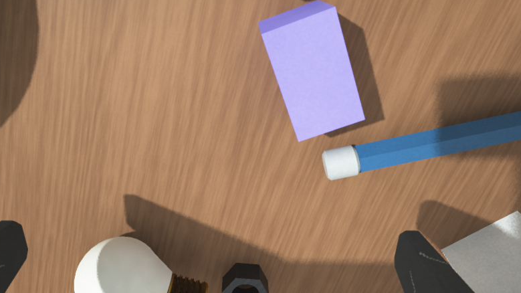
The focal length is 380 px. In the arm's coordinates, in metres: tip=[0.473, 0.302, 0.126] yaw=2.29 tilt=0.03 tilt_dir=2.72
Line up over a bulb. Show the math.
Bulb: at (129, 271)
Spot straight below the gripper: (218, 176)
Gap right in the image ≈ -0.027 m
Gap up in the image ≈ -0.024 m
Image right, in the arm's axes = (cos(yaw), sin(yaw)) = (cos(2.29), sin(2.29)) = (-0.659, 0.752)
Image up, in the arm's axes = (-sin(yaw), cos(yaw)) = (-0.752, -0.659)
Move = gap right × image right + gap up × image up = -0.027 × (-0.659, 0.752) + (-0.024) × (-0.752, -0.659) = (0.036, -0.004) m
Target = tip + move = (0.473, 0.302) + (0.036, -0.004) = (0.509, 0.298) m
Distance to move = √(0.036² + (-0.004)²) = 0.036 m
Lined up before the move (within 0.02 m)? 0.036 ≥ 0.02, so no
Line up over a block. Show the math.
Block: at (312, 69)
Spot straight below the gripper: (218, 176)
Gap right in the image ≈ 0.026 m
Gap up in the image ≈ 0.045 m
Image right, in the arm's axes = (cos(yaw), sin(yaw)) = (cos(2.29), sin(2.29)) = (-0.659, 0.752)
Image up, in the arm's axes = (-sin(yaw), cos(yaw)) = (-0.752, -0.659)
Move = gap right × image right + gap up × image up = 0.026 × (-0.659, 0.752) + 0.045 × (-0.752, -0.659) = (-0.051, -0.010) m
Target = tip + move = (0.473, 0.302) + (-0.051, -0.010) = (0.422, 0.292) m
Distance to move = √((-0.051)² + (-0.010)²) = 0.052 m
Lined up before the move (within 0.02 m)? 0.052 ≥ 0.02, so no
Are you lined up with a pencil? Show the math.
Pencil: at (429, 144)
Spot straight below the gripper: (218, 176)
Gap right in the image ≈ 0.068 m
Gap up in the image ≈ 0.017 m
Image right, in the arm's axes = (cos(yaw), sin(yaw)) = (cos(2.29), sin(2.29)) = (-0.659, 0.752)
Image up, in the arm's axes = (-sin(yaw), cos(yaw)) = (-0.752, -0.659)
Move = gap right × image right + gap up × image up = 0.068 × (-0.659, 0.752) + 0.017 × (-0.752, -0.659) = (-0.058, 0.040) m
Target = tip + move = (0.473, 0.302) + (-0.058, 0.040) = (0.415, 0.342) m
Distance to move = √((-0.058)² + 0.040²) = 0.070 m
Lined up (within 0.02 m)? 0.070 ≥ 0.02, so no
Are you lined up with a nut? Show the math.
Nut: at (245, 277)
Spot straight below the gripper: (218, 176)
Gap right in the image ≈ 0.010 m
Gap up in the image ≈ -0.040 m
Image right, in the arm's axes = (cos(yaw), sin(yaw)) = (cos(2.29), sin(2.29)) = (-0.659, 0.752)
Image up, in the arm's axes = (-sin(yaw), cos(yaw)) = (-0.752, -0.659)
Move = gap right × image right + gap up × image up = 0.010 × (-0.659, 0.752) + (-0.040) × (-0.752, -0.659) = (0.023, 0.034) m
Target = tip + move = (0.473, 0.302) + (0.023, 0.034) = (0.496, 0.336) m
Distance to move = √(0.023² + 0.034²) = 0.041 m
Lined up (within 0.02 m)? 0.041 ≥ 0.02, so no
